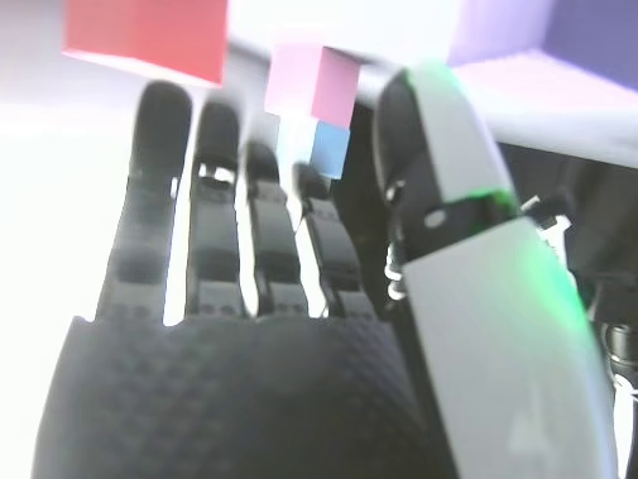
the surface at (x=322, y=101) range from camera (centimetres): 39.6
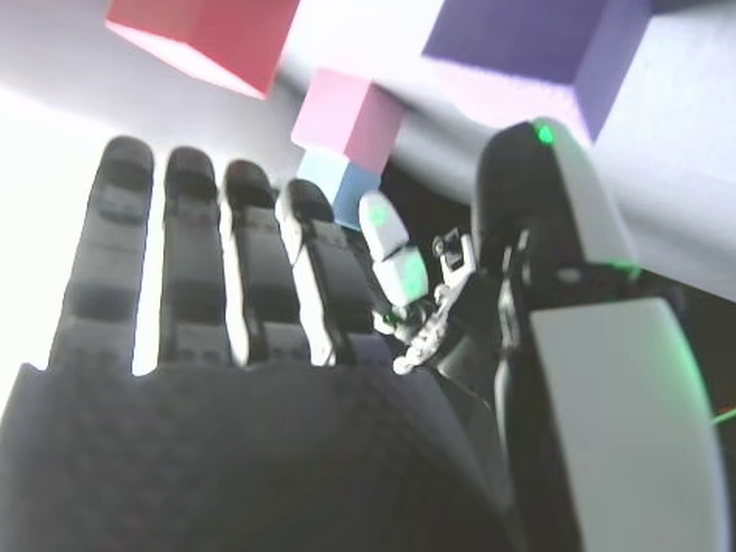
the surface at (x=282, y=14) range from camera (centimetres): 26.1
